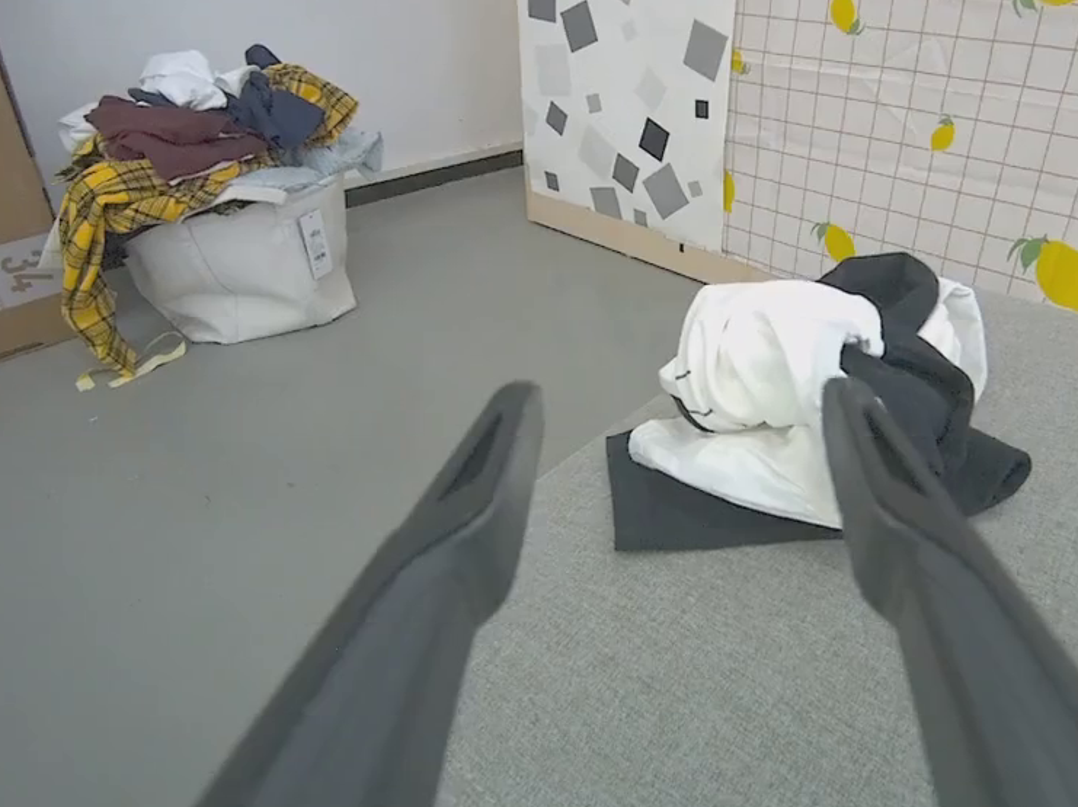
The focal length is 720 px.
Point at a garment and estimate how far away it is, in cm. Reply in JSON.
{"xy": [186, 140], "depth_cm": 103.9}
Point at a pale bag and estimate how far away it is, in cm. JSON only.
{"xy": [239, 271], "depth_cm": 117.7}
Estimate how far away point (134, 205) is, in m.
1.034
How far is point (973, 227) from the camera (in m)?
1.060
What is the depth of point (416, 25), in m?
1.773
